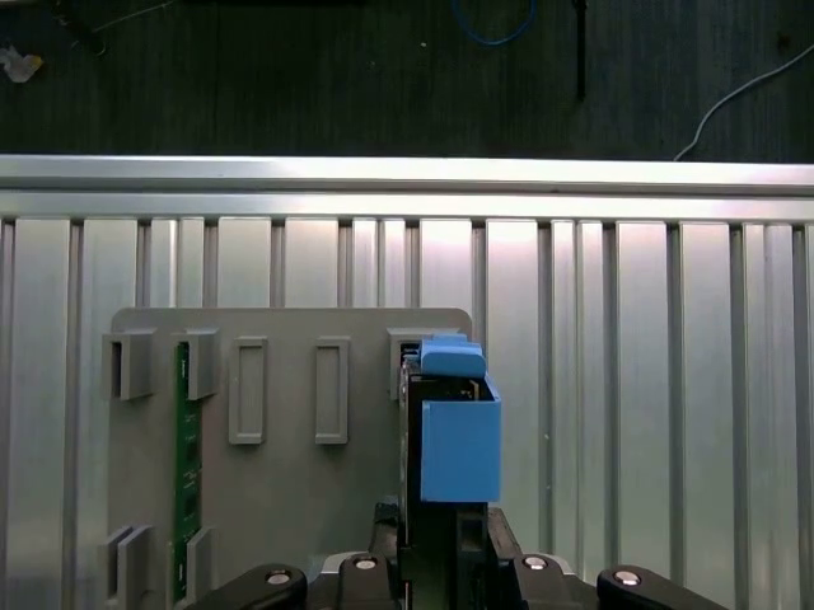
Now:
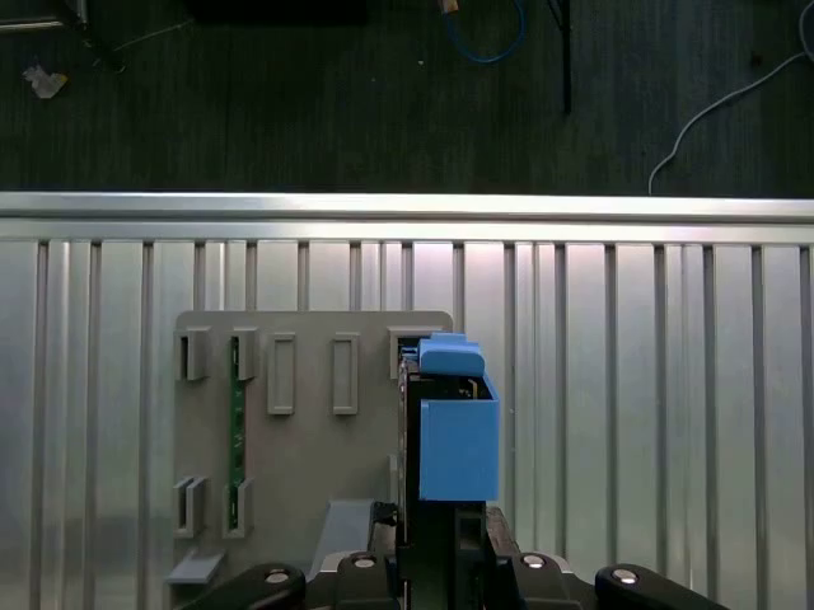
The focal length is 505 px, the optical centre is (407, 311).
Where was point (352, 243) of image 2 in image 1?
[342, 221]
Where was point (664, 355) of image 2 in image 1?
[742, 364]
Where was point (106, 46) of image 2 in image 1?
[84, 26]
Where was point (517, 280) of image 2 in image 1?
[554, 268]
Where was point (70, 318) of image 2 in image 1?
out of view
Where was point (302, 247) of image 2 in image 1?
[276, 226]
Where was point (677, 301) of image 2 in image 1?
[758, 296]
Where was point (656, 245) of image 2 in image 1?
[731, 224]
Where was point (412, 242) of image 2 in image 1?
[419, 219]
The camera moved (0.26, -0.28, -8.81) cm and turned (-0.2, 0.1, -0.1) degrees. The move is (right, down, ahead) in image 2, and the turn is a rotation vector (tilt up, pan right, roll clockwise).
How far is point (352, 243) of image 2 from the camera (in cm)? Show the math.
Same point in image 1: (342, 221)
Lens distortion: small
Corrected for the turn = (342, 221) rotated by (0.2, -0.1, 0.1) degrees = (341, 219)
Parallax in y = 219 - 243 = -24 px
Pixels from centre = 219 - 311 = -92 px
Depth = (focal length · move down - pixels from centre · move ahead) / parallax = (505 · (-0.28) - (-92) · (-8.81)) / (-24) = (-141.4 - 810.52) / (-24) = -951.92 / (-24) = 39.7 cm
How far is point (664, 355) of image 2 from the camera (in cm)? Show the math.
Same point in image 1: (742, 364)
Lens distortion: small
Corrected for the turn = (742, 364) rotated by (0.2, -0.1, 0.1) degrees = (741, 363)
Parallax in x = 741 - 664 = 77 px
Pixels from centre = 741 - 407 = 334 px
Depth = (focal length · move right - pixels from centre · move ahead) / parallax = (505 · 0.26 - 334 · (-8.81)) / 77 = (131.3 - (-2942.54)) / 77 = 3073.84 / 77 = 39.9 cm
